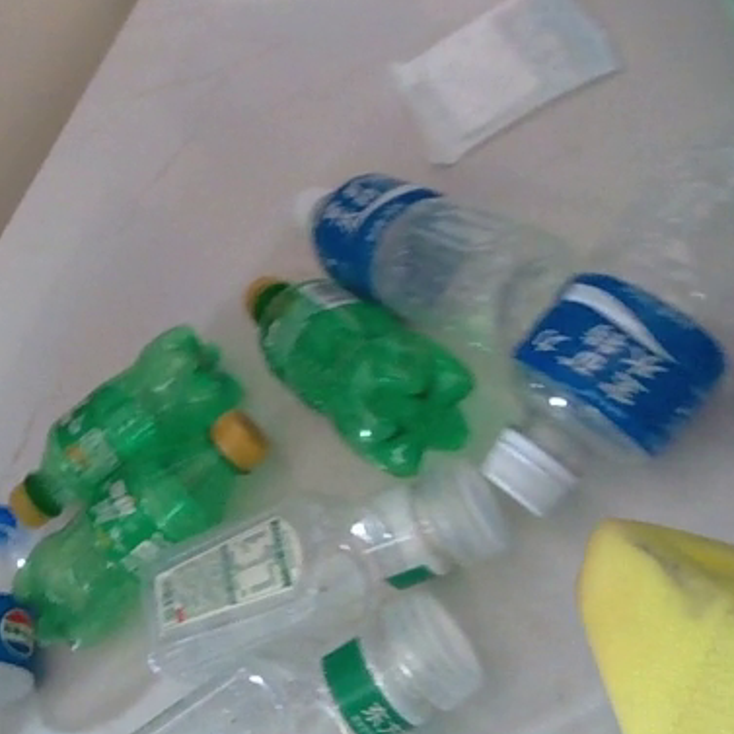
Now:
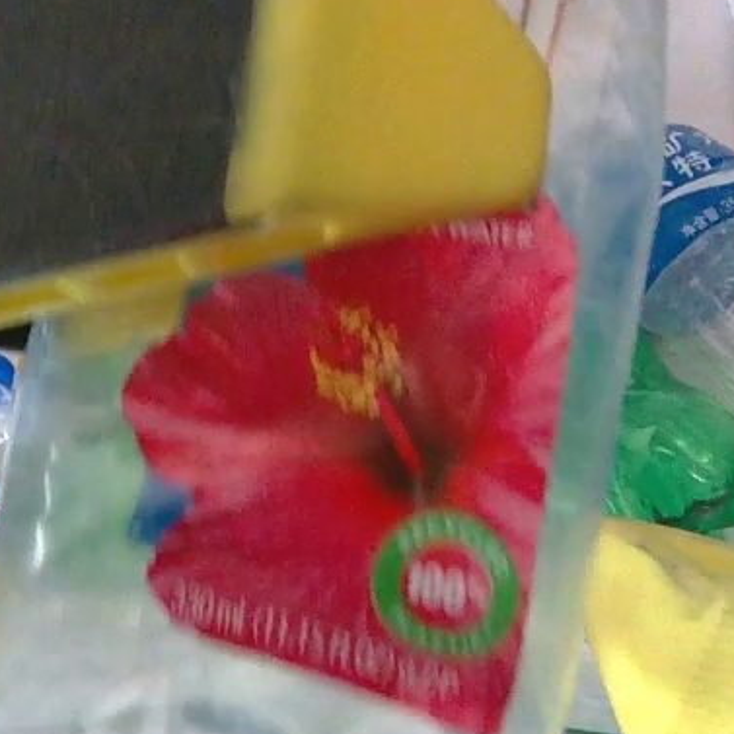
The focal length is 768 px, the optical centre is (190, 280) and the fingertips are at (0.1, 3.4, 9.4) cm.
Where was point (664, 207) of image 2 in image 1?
[357, 227]
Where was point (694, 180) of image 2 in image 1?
[369, 205]
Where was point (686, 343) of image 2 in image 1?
[395, 302]
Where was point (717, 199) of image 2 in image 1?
[382, 212]
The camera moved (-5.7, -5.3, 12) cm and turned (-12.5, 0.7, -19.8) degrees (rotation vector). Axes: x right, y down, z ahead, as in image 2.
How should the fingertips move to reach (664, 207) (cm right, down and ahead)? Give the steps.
Same point in image 1: (357, 227)
Lens distortion: small
With the camera's turn undone = (357, 227) rotated by (12.5, -0.7, 19.8) degrees = (390, 118)
Parallax in x = 390 - 664 = -274 px
Pixels from centre = 390 - 190 = 200 px
Depth = (focal length × move right - pixels from centre × move ahead) / parallax = (768 × (-5.7) - 200 × 12) / (-274) = (-4377.6 - 2400) / (-274) = -6777.6 / (-274) = 24.7 cm
Right of the camera ≈ 15.4 cm
Down from the camera ≈ -2.4 cm
From the fingertips = (right, down, depth) - fingertips = (15.4, -2.4, 24.7) - (0.1, 3.4, 9.4) = (15.3, -5.8, 15.3) cm
Between the fingers? no
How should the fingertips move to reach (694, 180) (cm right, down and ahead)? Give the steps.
Same point in image 1: (369, 205)
Lens distortion: small
With the camera's turn undone = (369, 205) rotated by (12.5, -0.7, 19.8) degrees = (410, 101)
Parallax in x = 410 - 694 = -284 px
Pixels from centre = 410 - 190 = 220 px
Depth = (focal length × move right - pixels from centre × move ahead) / parallax = (768 × (-5.7) - 220 × 12) / (-284) = (-4377.6 - 2640) / (-284) = -7017.6 / (-284) = 24.7 cm
Right of the camera ≈ 16.4 cm
Down from the camera ≈ -3.3 cm
From the fingertips = (right, down, depth) - fingertips = (16.4, -3.3, 24.7) - (0.1, 3.4, 9.4) = (16.3, -6.7, 15.3) cm
Between the fingers? no
